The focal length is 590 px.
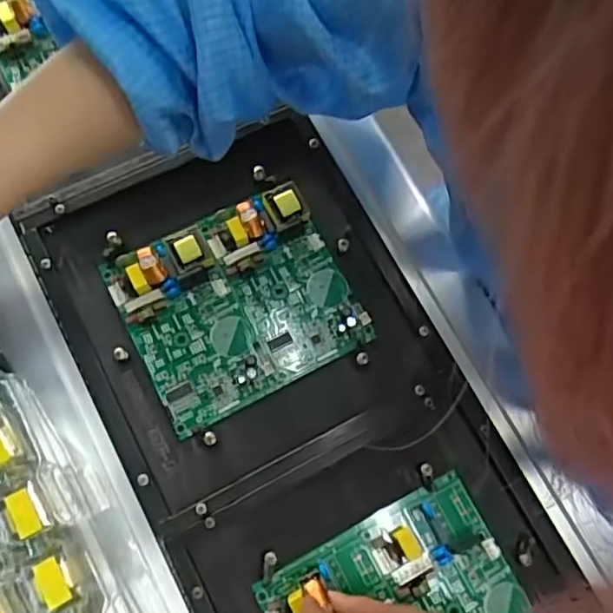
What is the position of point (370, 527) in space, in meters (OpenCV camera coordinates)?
(0.042, 0.145, 0.389)

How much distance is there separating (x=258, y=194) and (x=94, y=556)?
0.852 ft

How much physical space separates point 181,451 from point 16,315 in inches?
6.04

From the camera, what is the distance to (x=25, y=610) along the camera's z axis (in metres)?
0.314

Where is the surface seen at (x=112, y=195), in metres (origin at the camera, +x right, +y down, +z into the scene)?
(-0.139, -0.079, 0.422)

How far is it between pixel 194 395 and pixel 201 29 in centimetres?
23.1

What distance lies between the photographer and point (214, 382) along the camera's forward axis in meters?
0.407

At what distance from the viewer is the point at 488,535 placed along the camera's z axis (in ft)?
1.268

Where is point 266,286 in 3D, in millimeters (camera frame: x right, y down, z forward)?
(-28, -14, 422)

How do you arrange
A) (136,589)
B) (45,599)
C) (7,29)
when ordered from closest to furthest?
(45,599) → (136,589) → (7,29)

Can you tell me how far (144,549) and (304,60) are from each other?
0.312m

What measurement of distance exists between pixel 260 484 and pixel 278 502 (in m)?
0.018

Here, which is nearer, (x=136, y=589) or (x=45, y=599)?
(x=45, y=599)

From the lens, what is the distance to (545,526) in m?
0.380

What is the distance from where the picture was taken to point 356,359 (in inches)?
16.20

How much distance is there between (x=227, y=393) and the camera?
1.331 ft

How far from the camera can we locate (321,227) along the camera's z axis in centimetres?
42.3

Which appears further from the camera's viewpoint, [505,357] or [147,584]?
[505,357]

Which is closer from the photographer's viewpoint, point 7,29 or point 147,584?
point 147,584

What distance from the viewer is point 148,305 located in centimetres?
40.9

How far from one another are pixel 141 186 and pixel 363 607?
31.2 centimetres

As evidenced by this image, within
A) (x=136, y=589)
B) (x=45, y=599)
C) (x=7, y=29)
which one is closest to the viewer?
(x=45, y=599)

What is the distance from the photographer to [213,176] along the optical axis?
433 millimetres
